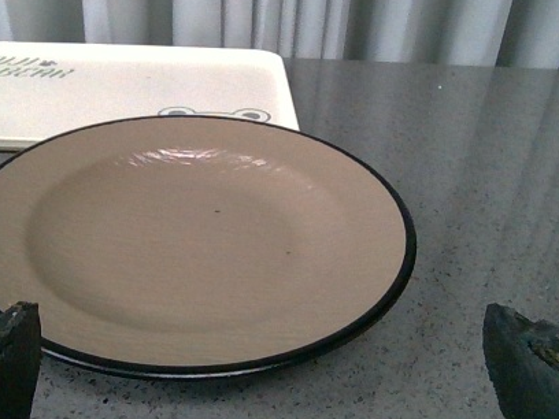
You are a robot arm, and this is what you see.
> Quick one: lateral offset from the jaws to the plate located at column 185, row 245 (centimetres)? No need to be exact.
2 cm to the left
> How much farther forward along the approach axis is the plate located at column 185, row 245 than the fingertips (centimetres)? No need to be exact.
Around 17 cm
